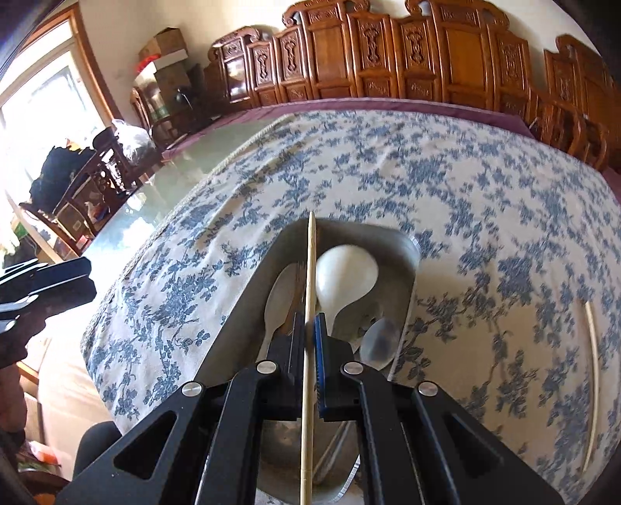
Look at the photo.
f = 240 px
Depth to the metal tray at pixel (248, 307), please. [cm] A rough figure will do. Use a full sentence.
The depth of the metal tray at pixel (248, 307) is 19 centimetres.
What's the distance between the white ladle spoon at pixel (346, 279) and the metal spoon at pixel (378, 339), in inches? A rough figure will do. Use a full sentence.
The real-world distance between the white ladle spoon at pixel (346, 279) and the metal spoon at pixel (378, 339) is approximately 2 inches.
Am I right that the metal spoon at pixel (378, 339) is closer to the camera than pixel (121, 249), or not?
Yes
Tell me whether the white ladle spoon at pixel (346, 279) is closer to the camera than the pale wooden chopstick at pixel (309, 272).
No
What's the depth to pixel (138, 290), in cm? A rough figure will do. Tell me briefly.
Looking through the camera, pixel (138, 290) is about 30 centimetres away.
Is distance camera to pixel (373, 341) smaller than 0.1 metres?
No
